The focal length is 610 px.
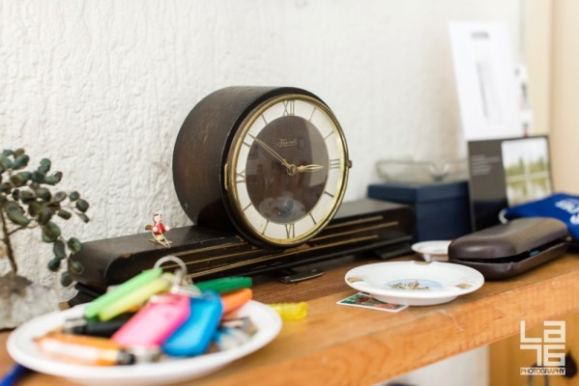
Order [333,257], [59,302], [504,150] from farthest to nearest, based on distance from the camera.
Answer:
1. [504,150]
2. [333,257]
3. [59,302]

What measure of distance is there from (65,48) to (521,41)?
4.10 feet

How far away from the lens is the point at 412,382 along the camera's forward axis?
4.73 ft

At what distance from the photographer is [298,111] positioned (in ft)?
3.14

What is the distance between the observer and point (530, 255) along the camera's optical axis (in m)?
1.02

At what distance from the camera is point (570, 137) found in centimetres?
171

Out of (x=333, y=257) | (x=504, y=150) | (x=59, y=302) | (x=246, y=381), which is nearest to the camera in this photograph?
(x=246, y=381)

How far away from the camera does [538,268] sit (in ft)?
3.44

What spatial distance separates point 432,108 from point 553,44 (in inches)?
19.6

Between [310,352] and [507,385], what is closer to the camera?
[310,352]

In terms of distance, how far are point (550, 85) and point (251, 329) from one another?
140 cm

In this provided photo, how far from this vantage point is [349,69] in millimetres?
1323

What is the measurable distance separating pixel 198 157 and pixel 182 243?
0.14 m

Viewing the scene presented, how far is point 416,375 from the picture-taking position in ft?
4.75

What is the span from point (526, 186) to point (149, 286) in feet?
3.30

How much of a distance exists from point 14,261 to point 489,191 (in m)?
0.94

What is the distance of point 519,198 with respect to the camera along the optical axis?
53.7 inches

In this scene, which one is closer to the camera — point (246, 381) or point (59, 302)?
point (246, 381)

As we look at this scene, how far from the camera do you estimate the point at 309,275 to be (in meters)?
1.00

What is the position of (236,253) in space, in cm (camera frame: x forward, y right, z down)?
(92, -8, 9)

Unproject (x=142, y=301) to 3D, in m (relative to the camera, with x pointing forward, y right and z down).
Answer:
(0.66, -0.16, 0.12)

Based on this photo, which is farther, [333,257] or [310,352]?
[333,257]

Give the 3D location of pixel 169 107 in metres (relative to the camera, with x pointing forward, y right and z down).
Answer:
(1.07, -0.21, -0.15)
